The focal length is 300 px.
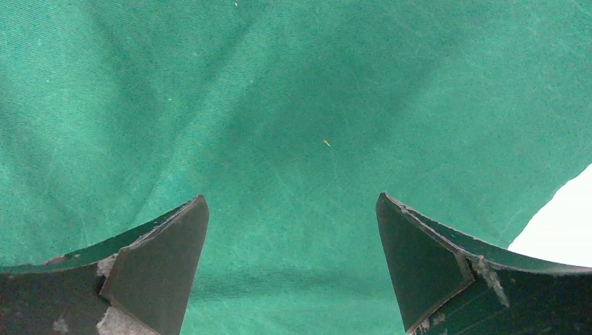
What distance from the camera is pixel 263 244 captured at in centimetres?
21.4

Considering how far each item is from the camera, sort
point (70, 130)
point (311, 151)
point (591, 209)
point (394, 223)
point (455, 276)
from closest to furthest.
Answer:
point (455, 276) → point (394, 223) → point (70, 130) → point (311, 151) → point (591, 209)

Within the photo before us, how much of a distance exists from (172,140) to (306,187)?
0.291 ft

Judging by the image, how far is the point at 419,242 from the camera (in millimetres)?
99

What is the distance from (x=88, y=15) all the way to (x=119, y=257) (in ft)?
0.389

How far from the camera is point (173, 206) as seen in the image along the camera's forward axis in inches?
7.22

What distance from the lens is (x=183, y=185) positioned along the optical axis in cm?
18.0

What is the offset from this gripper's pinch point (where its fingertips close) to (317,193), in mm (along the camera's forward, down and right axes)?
(58, 0, 17)

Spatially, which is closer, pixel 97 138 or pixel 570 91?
pixel 97 138

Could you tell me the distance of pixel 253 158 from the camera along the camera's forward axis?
185mm

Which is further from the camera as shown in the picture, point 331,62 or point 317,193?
point 317,193

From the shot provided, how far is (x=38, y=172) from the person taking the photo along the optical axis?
155mm

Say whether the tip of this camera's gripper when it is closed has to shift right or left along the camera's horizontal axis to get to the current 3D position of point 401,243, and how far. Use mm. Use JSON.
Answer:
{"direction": "right", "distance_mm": 42}

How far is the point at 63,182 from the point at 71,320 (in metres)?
0.130

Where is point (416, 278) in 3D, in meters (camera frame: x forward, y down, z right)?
(0.102, 0.037, 0.041)

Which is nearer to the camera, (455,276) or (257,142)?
(455,276)

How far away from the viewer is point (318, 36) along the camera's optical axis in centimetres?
16.5

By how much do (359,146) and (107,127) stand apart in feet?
0.486

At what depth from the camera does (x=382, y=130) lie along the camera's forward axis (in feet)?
0.660

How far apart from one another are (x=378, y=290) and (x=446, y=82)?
0.593 ft

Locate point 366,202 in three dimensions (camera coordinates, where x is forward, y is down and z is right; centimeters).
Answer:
(22.3, 2.5, 5.3)

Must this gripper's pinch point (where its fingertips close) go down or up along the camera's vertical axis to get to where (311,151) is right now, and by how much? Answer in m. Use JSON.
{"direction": "up", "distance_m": 0.028}

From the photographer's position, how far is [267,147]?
0.604 feet

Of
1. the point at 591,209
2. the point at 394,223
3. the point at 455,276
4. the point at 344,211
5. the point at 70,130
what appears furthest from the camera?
the point at 591,209

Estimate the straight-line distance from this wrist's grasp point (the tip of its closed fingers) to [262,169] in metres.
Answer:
0.047

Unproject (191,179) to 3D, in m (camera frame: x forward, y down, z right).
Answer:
(0.180, 0.007, -0.061)

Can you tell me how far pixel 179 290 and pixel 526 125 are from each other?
268 millimetres
